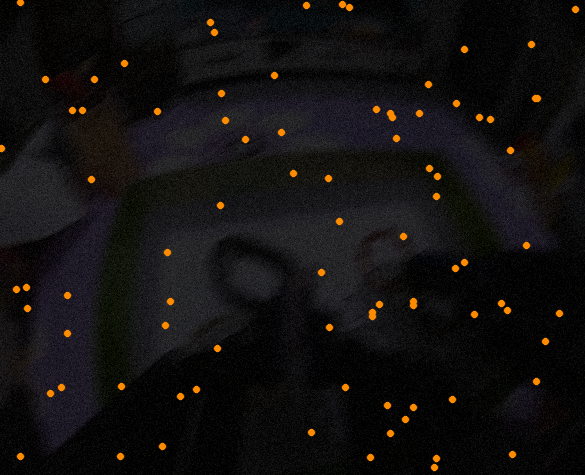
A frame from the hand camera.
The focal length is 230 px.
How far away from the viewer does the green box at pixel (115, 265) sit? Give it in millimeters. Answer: The camera is 118mm from the green box at pixel (115, 265).
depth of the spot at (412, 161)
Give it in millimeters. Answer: Approximately 183mm.
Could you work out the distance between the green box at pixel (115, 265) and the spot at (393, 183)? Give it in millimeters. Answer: Around 241mm.
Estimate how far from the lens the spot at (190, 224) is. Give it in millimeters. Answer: 198mm.
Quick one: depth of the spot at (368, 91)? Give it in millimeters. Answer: It's 1449mm away.
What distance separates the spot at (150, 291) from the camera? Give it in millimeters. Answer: Around 160mm.
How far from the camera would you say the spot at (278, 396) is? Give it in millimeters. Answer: The spot at (278, 396) sits about 135mm away.
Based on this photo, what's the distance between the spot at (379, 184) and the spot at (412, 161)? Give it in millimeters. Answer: I get 39mm.
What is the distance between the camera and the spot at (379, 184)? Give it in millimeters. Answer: It's about 202mm away.
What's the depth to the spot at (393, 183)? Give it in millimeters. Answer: Roughly 205mm.
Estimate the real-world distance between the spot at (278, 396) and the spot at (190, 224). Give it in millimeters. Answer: ~162mm
